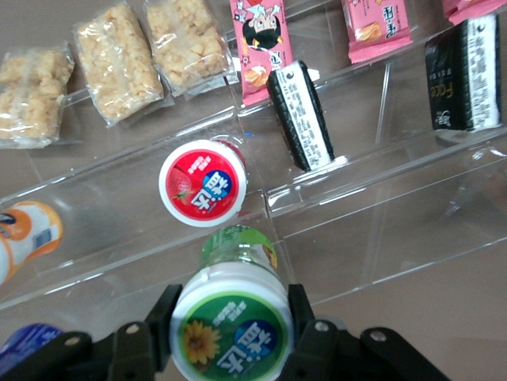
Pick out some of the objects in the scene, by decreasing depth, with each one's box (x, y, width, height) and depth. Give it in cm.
clear plastic tray: [0, 0, 507, 342], 35.9 cm
wrapped crispy rice snack: [0, 43, 74, 105], 30.4 cm
wrapped crispy rice snack: [75, 2, 88, 124], 29.9 cm
wrapped crispy rice snack: [145, 0, 89, 95], 28.5 cm
pink snack packet: [342, 0, 70, 64], 27.0 cm
pink snack packet: [230, 0, 63, 106], 27.0 cm
orange and white bottle: [0, 201, 63, 83], 24.0 cm
blue packaged item: [0, 324, 63, 52], 21.1 cm
black snack packet: [267, 61, 68, 110], 20.6 cm
black snack packet: [425, 15, 76, 116], 20.4 cm
red-labelled white-capped bottle: [158, 139, 89, 88], 18.7 cm

